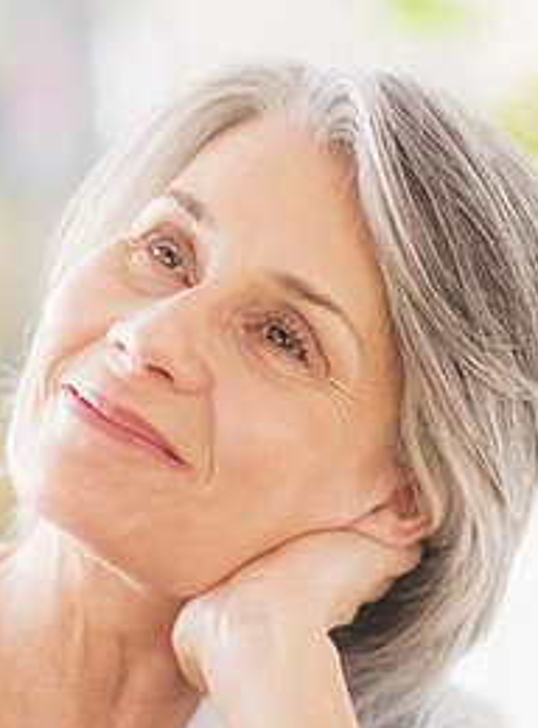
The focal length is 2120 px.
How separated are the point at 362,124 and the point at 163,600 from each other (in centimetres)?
35

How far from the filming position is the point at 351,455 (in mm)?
1447

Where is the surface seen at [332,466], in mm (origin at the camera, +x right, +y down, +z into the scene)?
(43, 69, 1439)

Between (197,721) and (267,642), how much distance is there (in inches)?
6.2

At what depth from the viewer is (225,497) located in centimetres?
139

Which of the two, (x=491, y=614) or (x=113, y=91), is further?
(x=113, y=91)

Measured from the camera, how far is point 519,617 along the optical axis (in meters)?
2.47

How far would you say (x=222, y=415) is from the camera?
1378 millimetres

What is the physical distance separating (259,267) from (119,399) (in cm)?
13

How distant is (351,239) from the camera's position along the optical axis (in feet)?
4.65

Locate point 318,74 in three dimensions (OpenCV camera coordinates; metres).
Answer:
(0.03, -0.21, 1.50)

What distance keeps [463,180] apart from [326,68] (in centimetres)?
15

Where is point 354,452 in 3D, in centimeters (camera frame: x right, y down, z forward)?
(6, 6, 145)

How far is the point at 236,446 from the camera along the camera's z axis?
1.38 m

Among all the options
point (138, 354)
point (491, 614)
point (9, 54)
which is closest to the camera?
point (138, 354)

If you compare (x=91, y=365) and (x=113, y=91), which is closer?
(x=91, y=365)

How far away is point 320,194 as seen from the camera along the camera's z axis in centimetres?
142

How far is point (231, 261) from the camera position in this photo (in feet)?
4.58

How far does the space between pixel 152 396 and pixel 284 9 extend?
173 cm

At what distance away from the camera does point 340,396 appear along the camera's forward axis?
4.66 feet

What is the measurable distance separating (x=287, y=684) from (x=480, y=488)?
8.2 inches

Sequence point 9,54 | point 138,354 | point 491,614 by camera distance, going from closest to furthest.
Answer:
point 138,354 → point 491,614 → point 9,54

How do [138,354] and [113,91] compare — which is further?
[113,91]
